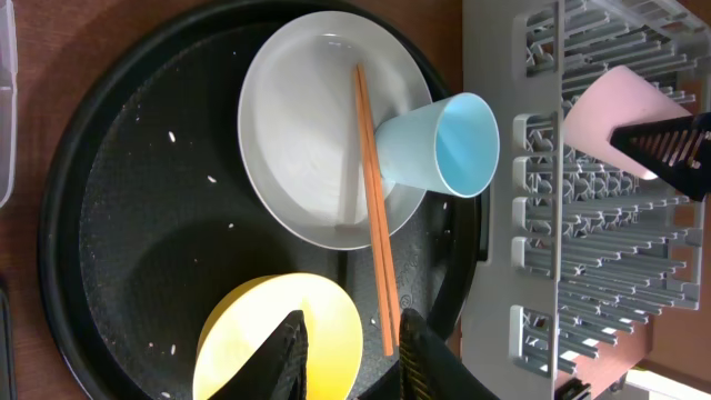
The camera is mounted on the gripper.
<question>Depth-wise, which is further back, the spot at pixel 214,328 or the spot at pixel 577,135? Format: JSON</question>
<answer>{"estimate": "spot at pixel 577,135"}</answer>
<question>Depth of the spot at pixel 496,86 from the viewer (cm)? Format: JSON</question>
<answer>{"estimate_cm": 36.7}</answer>
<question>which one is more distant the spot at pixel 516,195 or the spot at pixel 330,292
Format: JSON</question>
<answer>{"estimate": "spot at pixel 516,195"}</answer>
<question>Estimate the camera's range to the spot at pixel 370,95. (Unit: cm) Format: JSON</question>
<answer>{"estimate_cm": 32.0}</answer>
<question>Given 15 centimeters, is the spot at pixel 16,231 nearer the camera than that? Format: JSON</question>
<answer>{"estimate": false}</answer>
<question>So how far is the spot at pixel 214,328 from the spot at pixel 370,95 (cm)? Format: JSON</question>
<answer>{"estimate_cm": 22.3}</answer>
